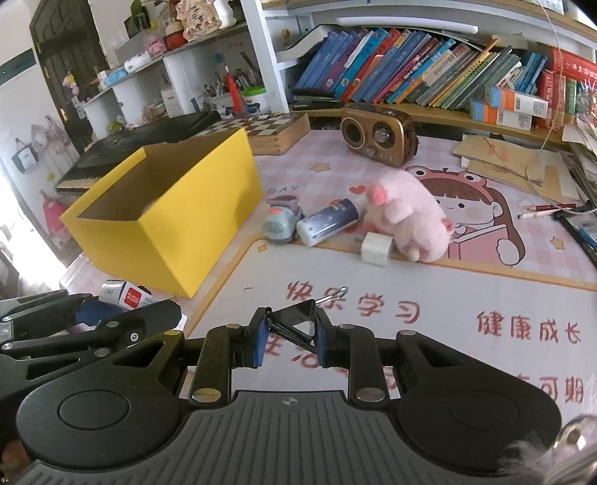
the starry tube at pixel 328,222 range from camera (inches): 12.5
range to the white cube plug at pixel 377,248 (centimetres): 27.8
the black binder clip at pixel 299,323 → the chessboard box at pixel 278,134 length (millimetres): 473
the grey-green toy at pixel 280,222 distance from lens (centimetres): 32.8
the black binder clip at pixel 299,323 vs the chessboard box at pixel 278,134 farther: chessboard box
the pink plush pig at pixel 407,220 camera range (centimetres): 25.8
